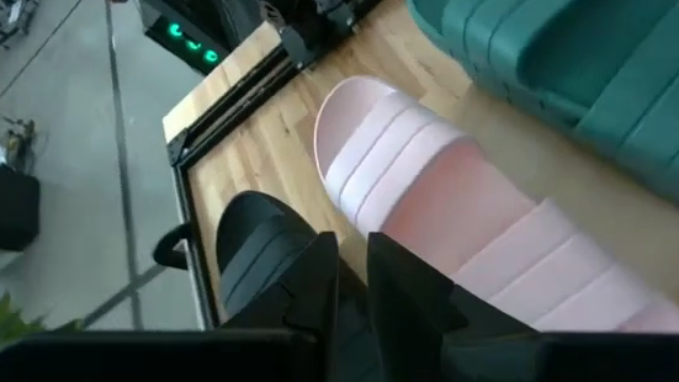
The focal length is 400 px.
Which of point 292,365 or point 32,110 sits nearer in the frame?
point 292,365

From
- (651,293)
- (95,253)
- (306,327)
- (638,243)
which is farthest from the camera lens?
(95,253)

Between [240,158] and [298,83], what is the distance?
0.168m

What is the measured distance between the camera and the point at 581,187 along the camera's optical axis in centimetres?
28.3

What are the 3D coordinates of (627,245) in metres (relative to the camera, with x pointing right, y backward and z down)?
(0.182, -0.259, 0.035)

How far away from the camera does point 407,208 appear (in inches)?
10.17

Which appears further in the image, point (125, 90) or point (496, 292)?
point (125, 90)

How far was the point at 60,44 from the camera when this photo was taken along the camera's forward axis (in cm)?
424.4

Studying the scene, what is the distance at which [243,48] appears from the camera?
0.804 m

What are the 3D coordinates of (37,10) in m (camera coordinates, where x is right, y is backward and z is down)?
(-3.948, -4.934, -2.360)

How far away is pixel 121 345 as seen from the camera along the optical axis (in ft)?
0.111

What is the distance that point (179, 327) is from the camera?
6.360 feet

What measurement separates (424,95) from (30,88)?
17.466ft

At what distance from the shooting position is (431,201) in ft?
0.867

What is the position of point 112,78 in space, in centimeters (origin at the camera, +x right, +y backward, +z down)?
(-193.2, -327.1, -96.1)

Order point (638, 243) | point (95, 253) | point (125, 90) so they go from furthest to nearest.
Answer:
point (125, 90)
point (95, 253)
point (638, 243)

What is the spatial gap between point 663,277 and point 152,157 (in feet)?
8.941

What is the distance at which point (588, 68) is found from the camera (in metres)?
0.248

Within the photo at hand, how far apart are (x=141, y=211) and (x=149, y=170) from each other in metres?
0.274

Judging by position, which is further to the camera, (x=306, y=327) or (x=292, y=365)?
(x=306, y=327)

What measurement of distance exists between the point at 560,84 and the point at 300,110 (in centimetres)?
46.8

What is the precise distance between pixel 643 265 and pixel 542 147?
0.331 ft

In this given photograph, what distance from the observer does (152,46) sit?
308.6 centimetres
